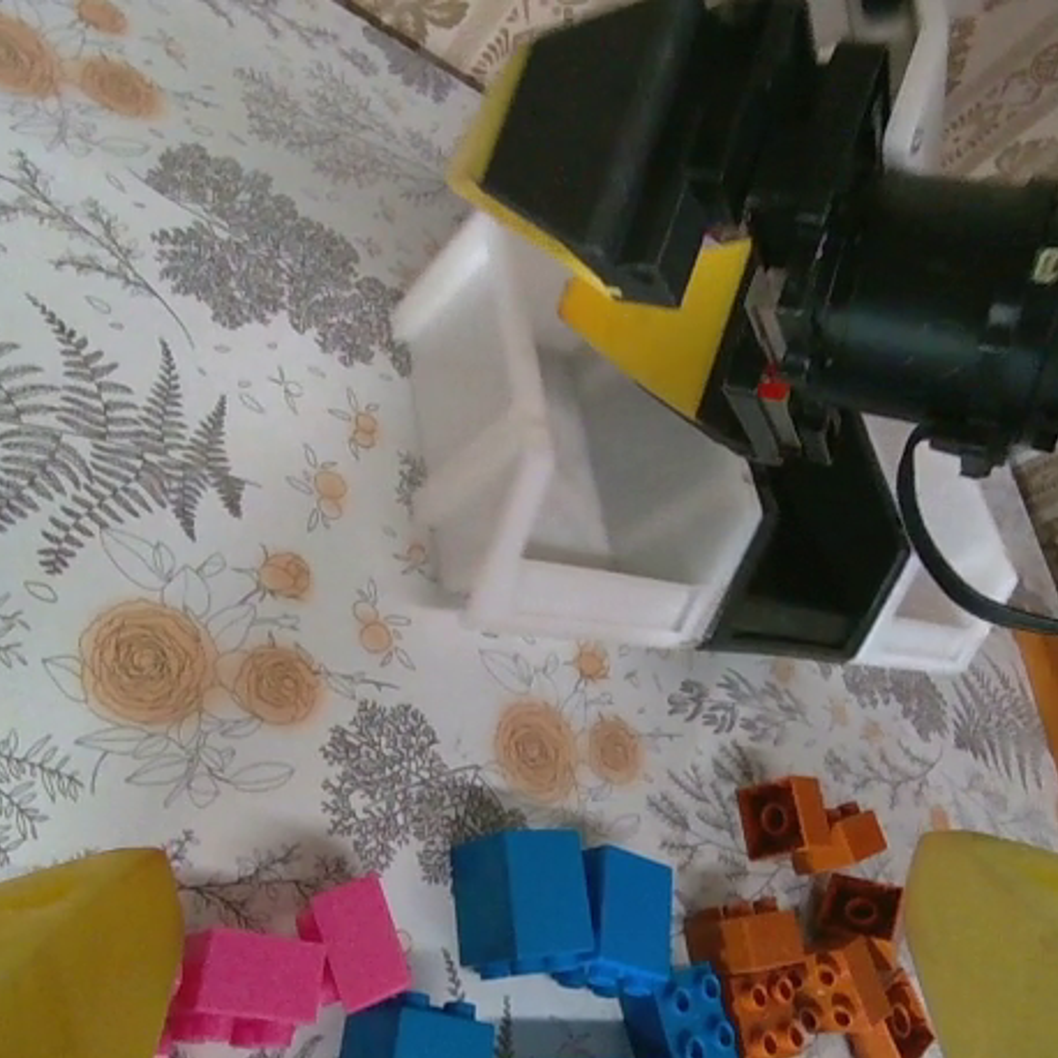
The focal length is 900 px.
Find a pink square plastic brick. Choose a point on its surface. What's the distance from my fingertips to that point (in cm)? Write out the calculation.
Where the fingertips would meet: at (542, 885), depth: about 9.4 cm
Pink square plastic brick: at (345, 918), depth: about 24.3 cm
Ahead = object depth - fingertip depth = 24.3 - 9.4 = 14.9 cm
Right of the fingertips: about -5.1 cm
Down from the fingertips: about 6.4 cm
Straight-line distance = sqrt(ahead^2 + right^2 + down^2) = sqrt(14.9^2 + (-5.1)^2 + 6.4^2) = 17.0 cm
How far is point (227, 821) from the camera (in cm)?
26.5
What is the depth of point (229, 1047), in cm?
24.0
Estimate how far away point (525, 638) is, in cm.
36.8
